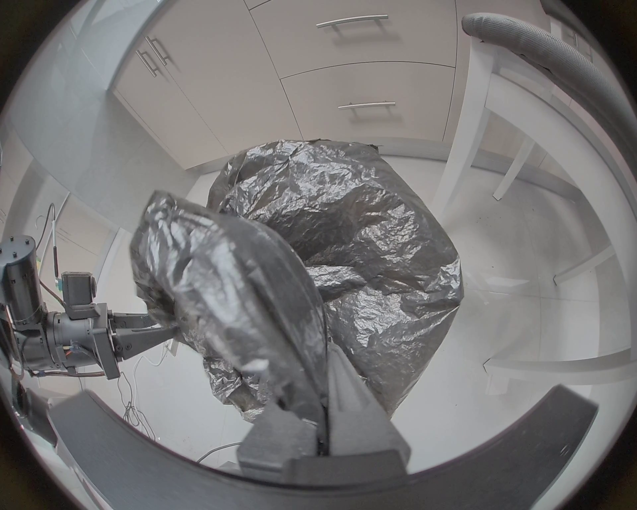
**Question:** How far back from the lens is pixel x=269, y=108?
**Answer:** 43.3 centimeters

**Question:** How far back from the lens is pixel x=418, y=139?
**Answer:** 41.8 centimeters

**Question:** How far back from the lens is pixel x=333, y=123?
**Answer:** 45.3 centimeters

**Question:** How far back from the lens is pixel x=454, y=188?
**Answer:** 20.3 centimeters

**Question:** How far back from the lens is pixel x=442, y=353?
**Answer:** 29.5 centimeters

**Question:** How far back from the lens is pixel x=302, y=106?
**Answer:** 41.6 centimeters

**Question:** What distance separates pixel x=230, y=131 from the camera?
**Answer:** 53.8 centimeters

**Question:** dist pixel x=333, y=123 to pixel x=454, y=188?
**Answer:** 42.6 centimeters

